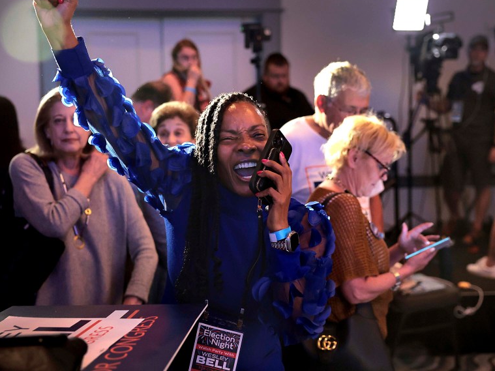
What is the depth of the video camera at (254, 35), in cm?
364.3
